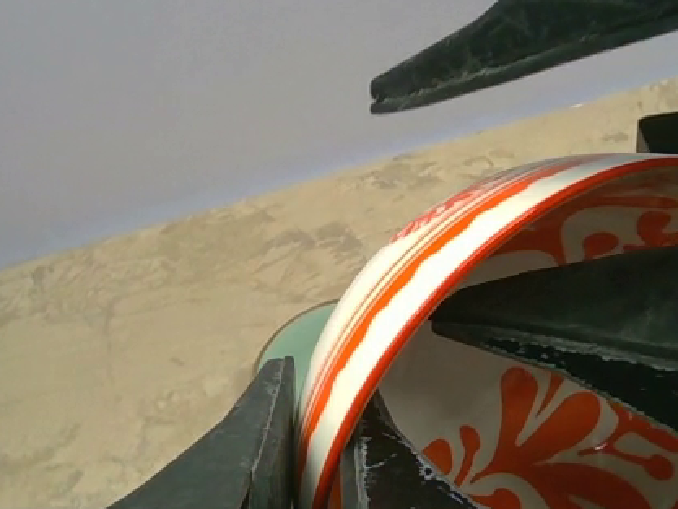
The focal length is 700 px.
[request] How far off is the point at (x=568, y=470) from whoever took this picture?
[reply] 16.8 centimetres
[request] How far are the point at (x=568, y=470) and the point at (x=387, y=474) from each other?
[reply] 9.9 centimetres
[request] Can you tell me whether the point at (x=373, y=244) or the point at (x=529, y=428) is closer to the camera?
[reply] The point at (x=529, y=428)
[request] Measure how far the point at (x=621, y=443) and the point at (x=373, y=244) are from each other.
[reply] 43.5 centimetres
